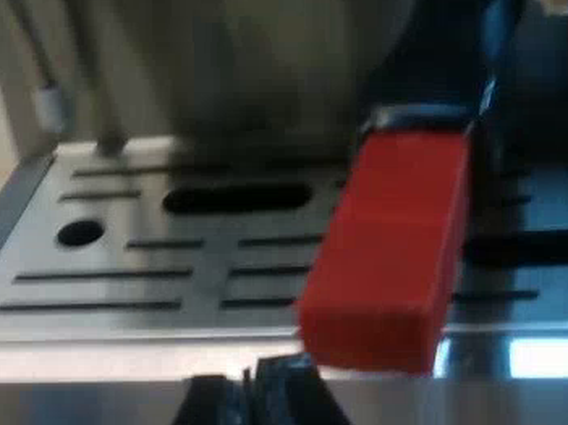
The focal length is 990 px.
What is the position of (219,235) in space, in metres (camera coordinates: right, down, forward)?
(-0.023, 0.008, 0.346)

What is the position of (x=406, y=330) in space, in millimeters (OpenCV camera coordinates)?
(19, 18, 152)

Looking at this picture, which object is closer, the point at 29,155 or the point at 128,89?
the point at 128,89

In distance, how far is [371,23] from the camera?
1.177 feet

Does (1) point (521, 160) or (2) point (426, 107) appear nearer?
(2) point (426, 107)

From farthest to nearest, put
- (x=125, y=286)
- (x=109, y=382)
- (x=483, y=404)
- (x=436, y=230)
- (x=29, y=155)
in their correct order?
(x=29, y=155) → (x=125, y=286) → (x=109, y=382) → (x=483, y=404) → (x=436, y=230)

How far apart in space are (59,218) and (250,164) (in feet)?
0.248

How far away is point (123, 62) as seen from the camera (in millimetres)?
385

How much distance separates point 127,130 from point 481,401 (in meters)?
0.191

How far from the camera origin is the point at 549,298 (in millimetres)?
290

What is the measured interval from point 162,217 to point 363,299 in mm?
215

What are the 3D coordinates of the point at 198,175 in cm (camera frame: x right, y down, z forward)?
(-3.3, -1.4, 38.0)

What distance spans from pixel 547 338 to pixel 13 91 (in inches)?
9.32

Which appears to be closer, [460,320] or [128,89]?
[460,320]

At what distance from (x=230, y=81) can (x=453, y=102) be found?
207mm

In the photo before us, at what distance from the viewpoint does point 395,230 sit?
0.164m

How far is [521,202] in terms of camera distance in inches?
12.98

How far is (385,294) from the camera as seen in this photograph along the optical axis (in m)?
0.153

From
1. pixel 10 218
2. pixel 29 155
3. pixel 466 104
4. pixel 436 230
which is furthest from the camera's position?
pixel 29 155

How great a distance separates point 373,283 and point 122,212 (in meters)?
0.225

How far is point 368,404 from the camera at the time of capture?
0.950ft

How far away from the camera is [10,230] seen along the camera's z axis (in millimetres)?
372

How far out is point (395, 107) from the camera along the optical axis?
18.7cm
